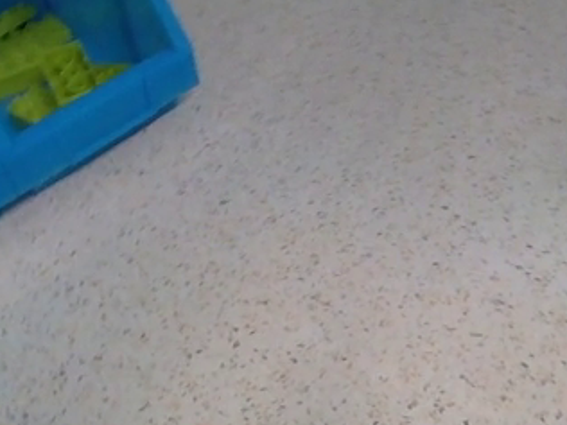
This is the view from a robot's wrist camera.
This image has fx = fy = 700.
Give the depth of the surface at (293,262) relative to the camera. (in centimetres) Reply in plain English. About 42.6 centimetres.
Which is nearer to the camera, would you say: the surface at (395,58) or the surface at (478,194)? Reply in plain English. The surface at (478,194) is the nearer one.
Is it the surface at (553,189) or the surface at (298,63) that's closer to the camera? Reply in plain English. The surface at (553,189) is the nearer one.
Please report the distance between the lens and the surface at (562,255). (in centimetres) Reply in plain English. It's 41.1 centimetres away.
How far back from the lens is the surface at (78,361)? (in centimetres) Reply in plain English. Estimated at 39.2 centimetres.
